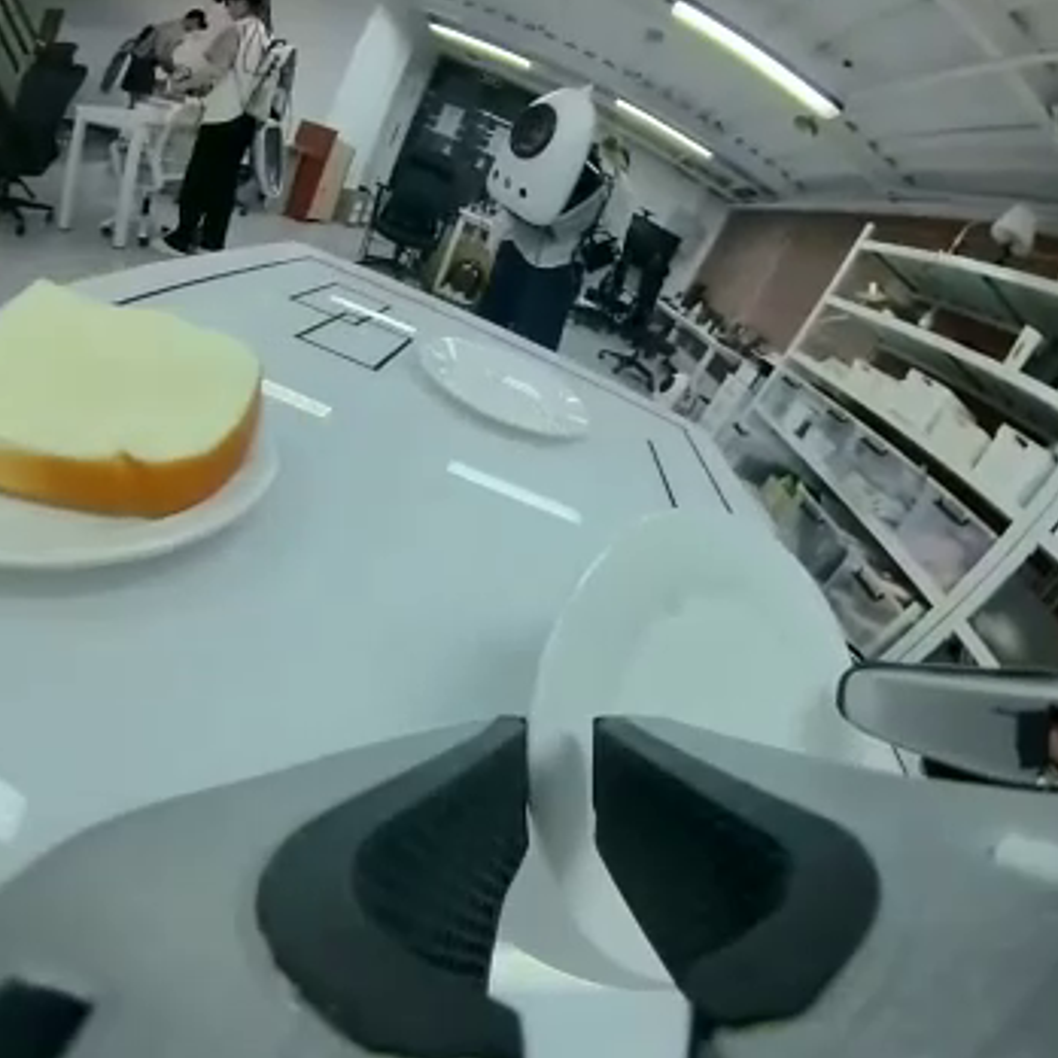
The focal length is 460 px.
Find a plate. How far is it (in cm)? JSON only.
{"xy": [484, 378], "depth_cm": 38.7}
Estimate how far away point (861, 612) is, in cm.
170.1
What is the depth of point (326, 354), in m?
0.294
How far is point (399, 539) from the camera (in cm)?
19.2
